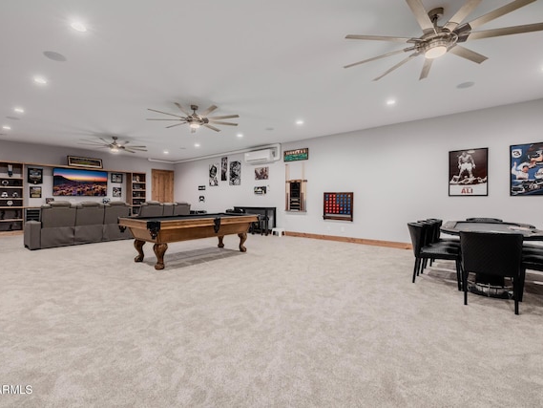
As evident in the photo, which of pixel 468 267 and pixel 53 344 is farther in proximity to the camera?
pixel 468 267

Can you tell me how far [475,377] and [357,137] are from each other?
620 centimetres

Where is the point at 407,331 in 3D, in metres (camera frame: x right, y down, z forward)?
(1.20, 1.12, 2.30)

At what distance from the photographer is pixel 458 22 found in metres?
2.31

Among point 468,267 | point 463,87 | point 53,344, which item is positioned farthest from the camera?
point 463,87

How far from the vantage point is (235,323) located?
7.87 ft

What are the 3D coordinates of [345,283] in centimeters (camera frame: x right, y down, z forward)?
(102, 109, 360)

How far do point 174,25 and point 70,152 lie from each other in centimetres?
941

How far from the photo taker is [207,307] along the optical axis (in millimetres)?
2746

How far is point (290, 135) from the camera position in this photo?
7.61m

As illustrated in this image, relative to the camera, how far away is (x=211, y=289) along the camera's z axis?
3257 millimetres

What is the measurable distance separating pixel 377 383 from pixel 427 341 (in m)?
0.78

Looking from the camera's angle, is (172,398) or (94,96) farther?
(94,96)

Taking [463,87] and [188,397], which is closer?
[188,397]

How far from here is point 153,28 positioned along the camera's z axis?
2.88m

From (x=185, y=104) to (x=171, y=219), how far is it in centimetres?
230

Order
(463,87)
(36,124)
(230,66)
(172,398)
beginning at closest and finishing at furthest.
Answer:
1. (172,398)
2. (230,66)
3. (463,87)
4. (36,124)

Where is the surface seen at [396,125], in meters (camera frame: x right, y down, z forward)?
(3.07, -1.92, 6.42)

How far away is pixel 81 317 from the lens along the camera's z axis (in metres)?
2.48

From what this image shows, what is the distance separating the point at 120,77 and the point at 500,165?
7.05 meters

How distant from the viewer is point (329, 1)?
98.5 inches

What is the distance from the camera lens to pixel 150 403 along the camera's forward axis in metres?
1.44

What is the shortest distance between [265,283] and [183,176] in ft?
32.6
